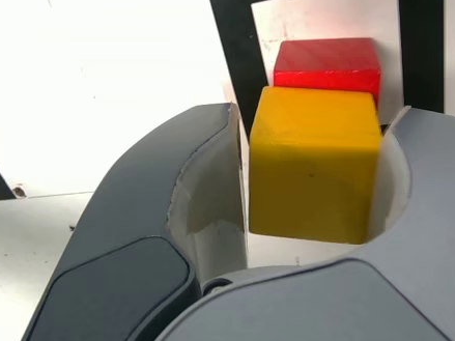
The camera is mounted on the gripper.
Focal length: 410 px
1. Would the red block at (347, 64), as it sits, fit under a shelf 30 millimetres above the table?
nope
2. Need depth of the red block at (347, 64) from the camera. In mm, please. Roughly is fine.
151 millimetres
